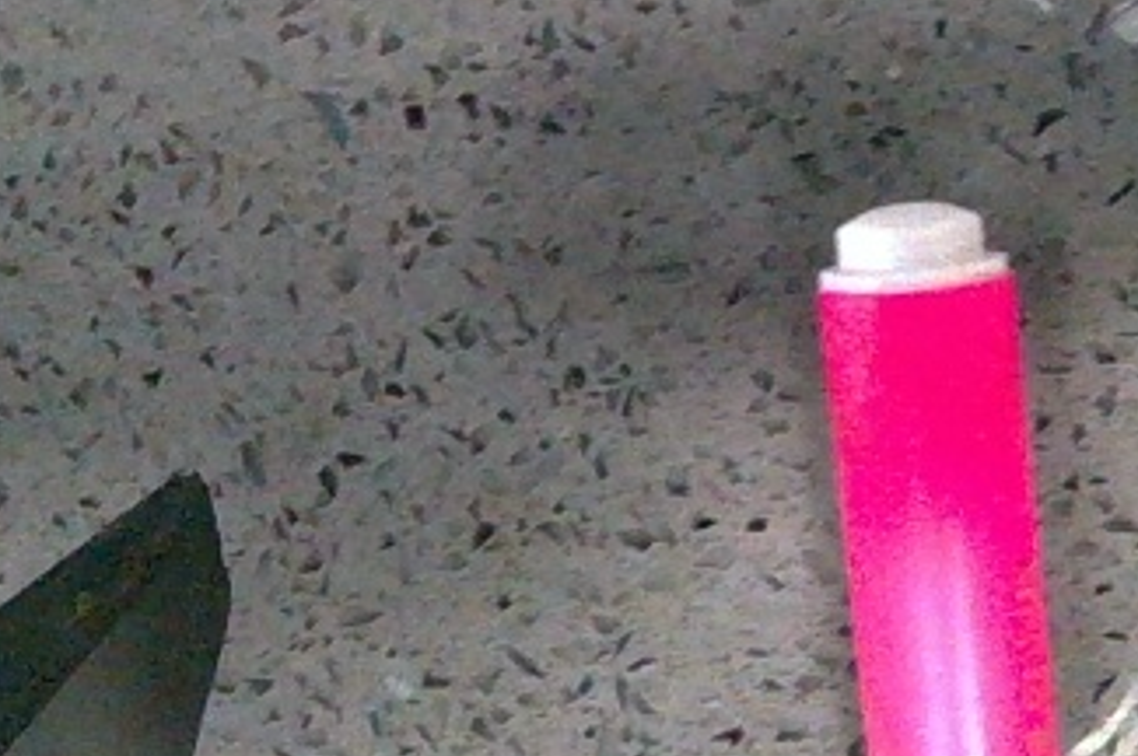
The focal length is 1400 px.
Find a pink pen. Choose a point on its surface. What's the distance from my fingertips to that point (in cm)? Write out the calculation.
Where the fingertips would meet: pixel (764, 526), depth ≈ 10.0 cm
Pink pen: pixel (915, 299), depth ≈ 10.6 cm
Ahead = object depth - fingertip depth = 10.6 - 10.0 = 0.6 cm
Right of the fingertips ≈ 1.2 cm
Down from the fingertips ≈ -1.6 cm
Distance = √(ahead² + right² + down²) = √(0.6² + 1.2² + (-1.6)²) = 2.1 cm
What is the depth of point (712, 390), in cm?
12.1
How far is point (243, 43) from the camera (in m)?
0.13
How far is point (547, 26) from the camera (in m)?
0.12
